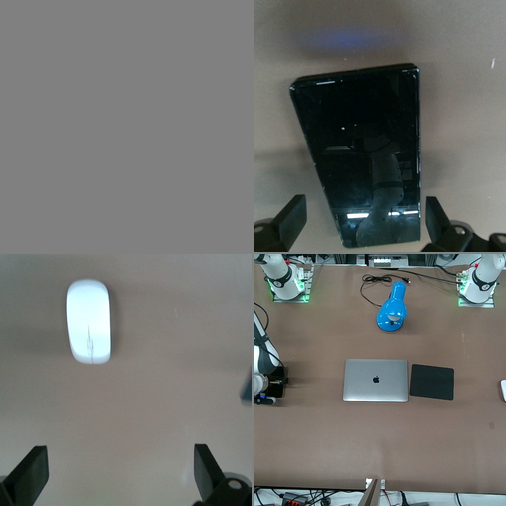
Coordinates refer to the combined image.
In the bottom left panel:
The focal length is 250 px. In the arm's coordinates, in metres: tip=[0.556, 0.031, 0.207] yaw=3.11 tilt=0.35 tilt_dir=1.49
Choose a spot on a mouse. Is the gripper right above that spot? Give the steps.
Mouse: at (88, 321)
Where the gripper would land: (132, 335)
Offset right in the picture ≈ -0.057 m
Offset up in the picture ≈ 0.027 m
Picture right, in the arm's axes = (cos(yaw), sin(yaw)) = (cos(3.11), sin(3.11)) = (-1.000, 0.032)
Picture up, in the arm's axes = (-sin(yaw), cos(yaw)) = (-0.032, -1.000)
Move = offset right × picture right + offset up × picture up = -0.057 × (-1.000, 0.032) + 0.027 × (-0.032, -1.000) = (0.056, -0.029) m
Goal = tip + move = (0.556, 0.031) + (0.056, -0.029) = (0.612, 0.002) m
Distance to move = √(0.056² + (-0.029)²) = 0.063 m
Lined up (within 0.02 m)? 0.063 ≥ 0.02, so no
